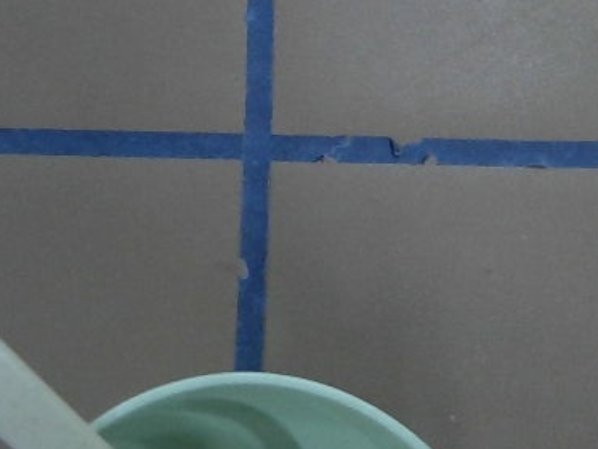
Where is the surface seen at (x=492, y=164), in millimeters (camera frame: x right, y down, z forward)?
(67, -21, 262)

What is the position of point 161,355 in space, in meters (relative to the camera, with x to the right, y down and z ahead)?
(-0.047, 0.044, 0.247)

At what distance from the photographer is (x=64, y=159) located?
0.856 feet

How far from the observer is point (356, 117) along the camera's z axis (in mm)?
266

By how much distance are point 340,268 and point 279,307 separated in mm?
25

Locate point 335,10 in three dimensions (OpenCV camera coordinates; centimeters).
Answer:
(1.3, -7.8, 27.4)

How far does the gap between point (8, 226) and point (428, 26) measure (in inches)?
6.53

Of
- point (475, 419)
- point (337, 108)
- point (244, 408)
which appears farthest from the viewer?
point (337, 108)

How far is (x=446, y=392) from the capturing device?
246 millimetres

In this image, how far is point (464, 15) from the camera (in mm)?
274

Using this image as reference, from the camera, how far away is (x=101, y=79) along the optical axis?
0.878ft

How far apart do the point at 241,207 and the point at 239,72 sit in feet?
0.16

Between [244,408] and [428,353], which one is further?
[428,353]

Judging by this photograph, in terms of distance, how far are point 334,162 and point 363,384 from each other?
7.7cm

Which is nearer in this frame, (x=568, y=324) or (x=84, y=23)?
(x=568, y=324)

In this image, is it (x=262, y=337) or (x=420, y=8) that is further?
(x=420, y=8)

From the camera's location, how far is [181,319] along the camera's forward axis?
0.25 m

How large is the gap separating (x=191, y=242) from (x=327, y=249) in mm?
47

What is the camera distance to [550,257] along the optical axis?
25.6 cm

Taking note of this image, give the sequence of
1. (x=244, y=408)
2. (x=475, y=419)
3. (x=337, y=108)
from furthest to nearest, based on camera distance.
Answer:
(x=337, y=108), (x=475, y=419), (x=244, y=408)

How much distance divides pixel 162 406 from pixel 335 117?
12.2 cm

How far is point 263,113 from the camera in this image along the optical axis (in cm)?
26.6

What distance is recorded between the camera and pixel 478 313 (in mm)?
252
